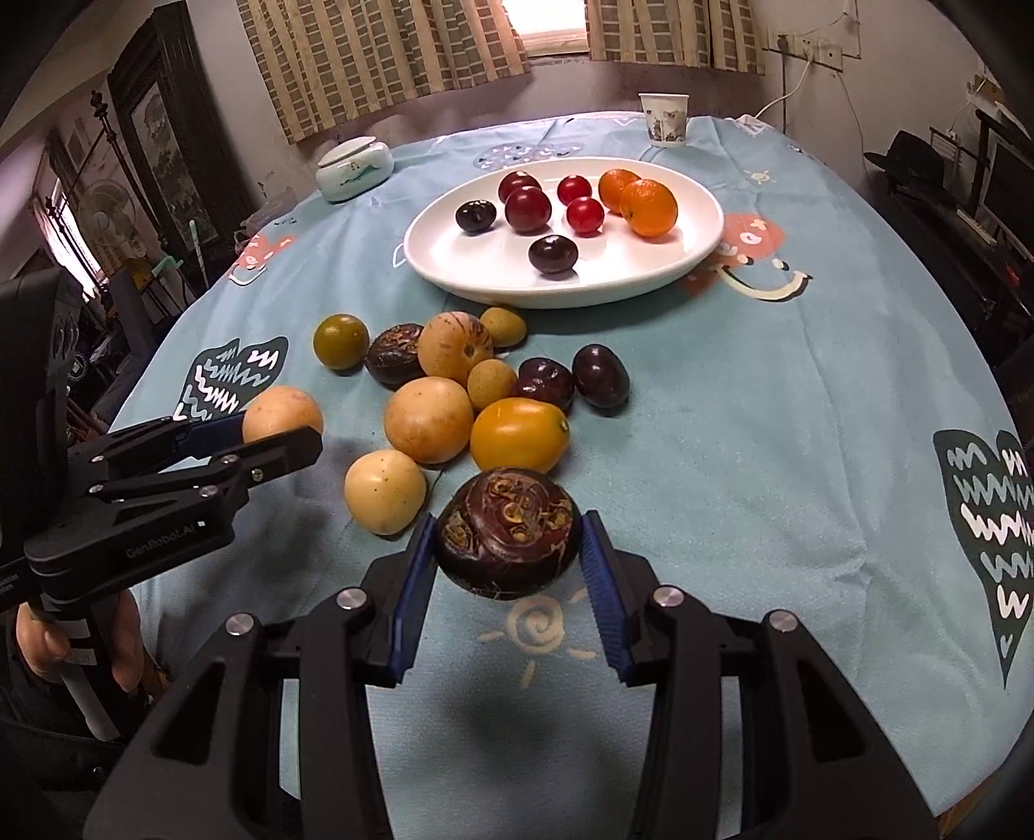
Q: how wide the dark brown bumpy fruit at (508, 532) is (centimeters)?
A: Maybe 4 cm.
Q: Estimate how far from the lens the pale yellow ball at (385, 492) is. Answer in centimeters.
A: About 16 cm.
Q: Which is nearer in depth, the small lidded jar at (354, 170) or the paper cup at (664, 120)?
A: It looks like the paper cup is nearer.
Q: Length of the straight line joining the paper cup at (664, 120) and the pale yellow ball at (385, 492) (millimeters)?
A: 564 mm
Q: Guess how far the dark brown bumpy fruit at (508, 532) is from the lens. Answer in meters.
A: 0.11 m from the camera.
